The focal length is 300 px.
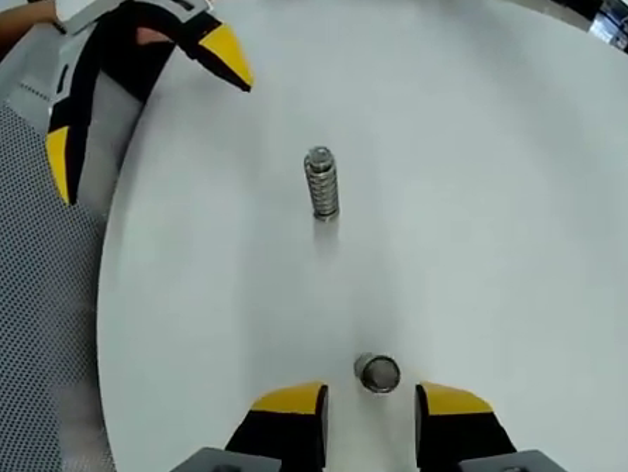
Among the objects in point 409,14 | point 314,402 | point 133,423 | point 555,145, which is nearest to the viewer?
point 314,402

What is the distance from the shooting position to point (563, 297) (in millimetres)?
151

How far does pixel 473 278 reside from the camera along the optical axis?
0.16m

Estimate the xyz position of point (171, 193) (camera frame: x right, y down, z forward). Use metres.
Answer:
(-0.110, -0.033, 0.210)

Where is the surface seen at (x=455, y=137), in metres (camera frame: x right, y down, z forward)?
(0.109, -0.081, 0.209)

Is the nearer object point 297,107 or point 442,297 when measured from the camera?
point 442,297

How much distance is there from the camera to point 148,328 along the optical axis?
0.17 meters

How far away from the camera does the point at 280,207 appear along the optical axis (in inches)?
7.67

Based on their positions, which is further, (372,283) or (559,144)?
(559,144)

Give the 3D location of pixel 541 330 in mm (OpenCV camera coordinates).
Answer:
(146, 60, 145)

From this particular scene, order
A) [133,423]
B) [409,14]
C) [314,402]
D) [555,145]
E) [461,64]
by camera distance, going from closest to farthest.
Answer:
[314,402] < [133,423] < [555,145] < [461,64] < [409,14]

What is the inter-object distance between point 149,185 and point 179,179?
0.098ft

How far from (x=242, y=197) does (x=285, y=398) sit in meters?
0.14

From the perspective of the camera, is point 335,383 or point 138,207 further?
point 138,207

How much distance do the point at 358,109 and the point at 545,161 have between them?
0.17 m

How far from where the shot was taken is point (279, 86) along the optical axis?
0.805 ft

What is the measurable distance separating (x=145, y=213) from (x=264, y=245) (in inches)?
4.15

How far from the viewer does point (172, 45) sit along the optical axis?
30.4cm

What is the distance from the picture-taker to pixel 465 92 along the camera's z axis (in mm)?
231

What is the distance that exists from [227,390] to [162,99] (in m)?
0.28

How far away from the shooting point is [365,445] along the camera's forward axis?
0.13 m

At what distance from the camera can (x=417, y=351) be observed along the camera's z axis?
151 millimetres

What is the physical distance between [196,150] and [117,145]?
0.11 meters
